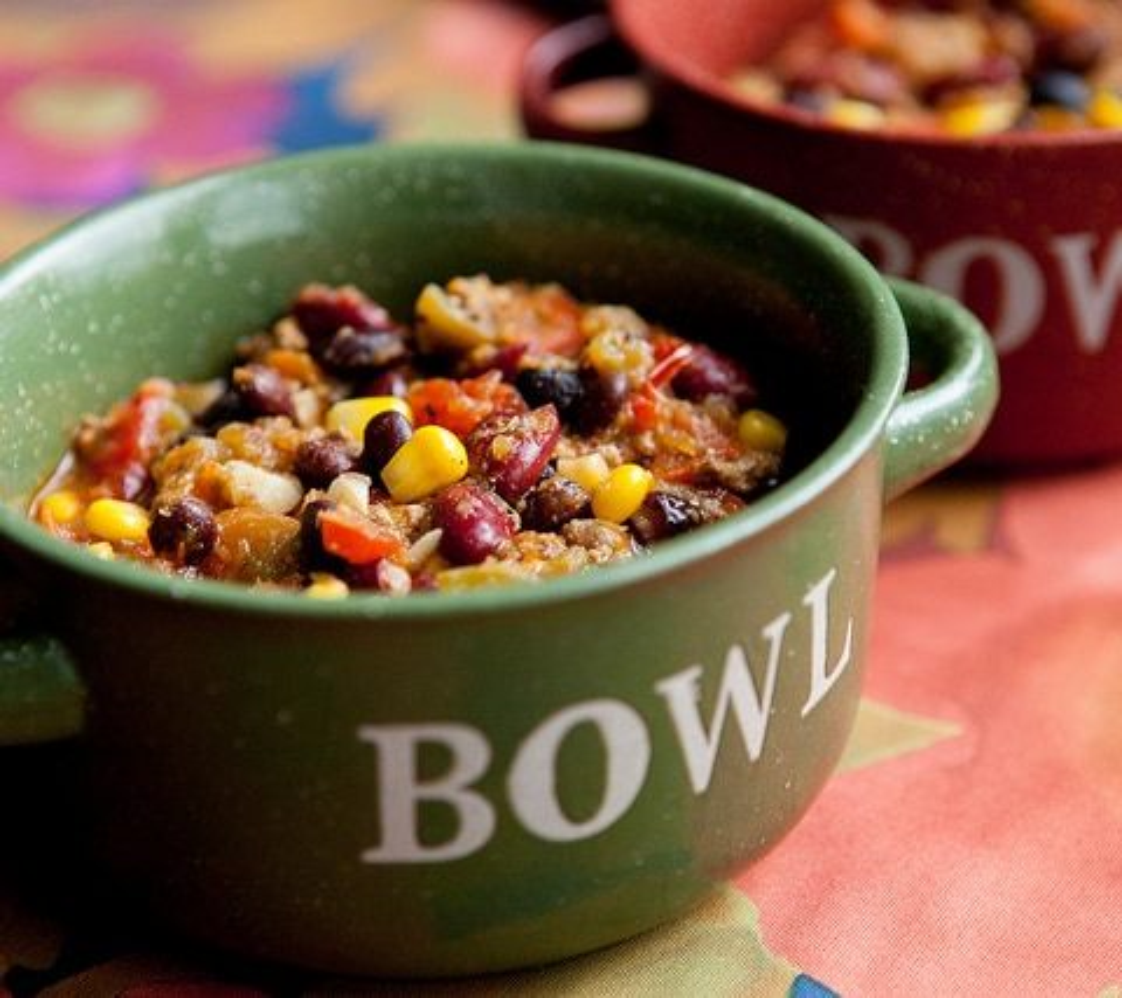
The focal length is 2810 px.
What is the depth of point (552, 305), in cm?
41.6
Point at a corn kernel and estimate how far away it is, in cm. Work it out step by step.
Position in the image: (424, 463)
Opposite edges: (389, 489), (459, 440)
Size in pixels = √((459 − 389)² + (489 − 440)²) = 85 px
Real size ≈ 1.1 cm
Depth = focal length × real size / size in pixels = 2810 × 1.1 / 85 = 36.4 cm
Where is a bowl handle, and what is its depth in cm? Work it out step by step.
Position in the image: (943, 393)
Opposite edges: (917, 484), (950, 297)
Size in pixels = √((950 − 917)² + (484 − 297)²) = 190 px
Real size ≈ 2.5 cm
Depth = focal length × real size / size in pixels = 2810 × 2.5 / 190 = 37.0 cm
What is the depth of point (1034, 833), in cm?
38.3
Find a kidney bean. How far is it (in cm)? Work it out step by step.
Position in the image: (337, 312)
Opposite edges: (293, 309), (389, 314)
Size in pixels = √((389 − 293)² + (314 − 309)²) = 96 px
Real size ≈ 1.4 cm
Depth = focal length × real size / size in pixels = 2810 × 1.4 / 96 = 41.0 cm
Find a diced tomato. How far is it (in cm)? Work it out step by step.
Position in the image: (127, 440)
Opposite edges: (106, 487), (157, 379)
Size in pixels = √((157 − 106)² + (487 − 379)²) = 119 px
Real size ≈ 1.7 cm
Depth = focal length × real size / size in pixels = 2810 × 1.7 / 119 = 40.1 cm
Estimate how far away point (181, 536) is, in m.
0.363
